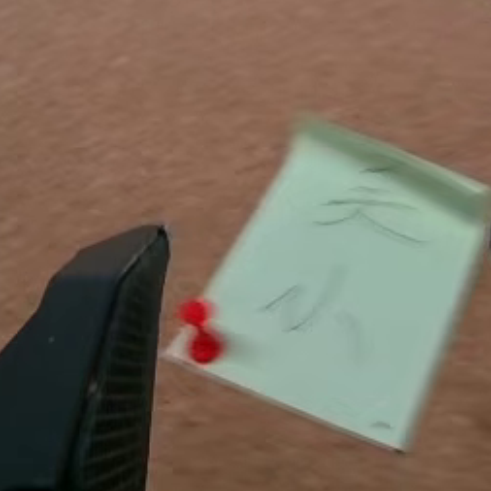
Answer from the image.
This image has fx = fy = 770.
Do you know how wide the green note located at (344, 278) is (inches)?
It's about 2.1 inches across.
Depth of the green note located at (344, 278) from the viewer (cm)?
17.1 centimeters, roughly.
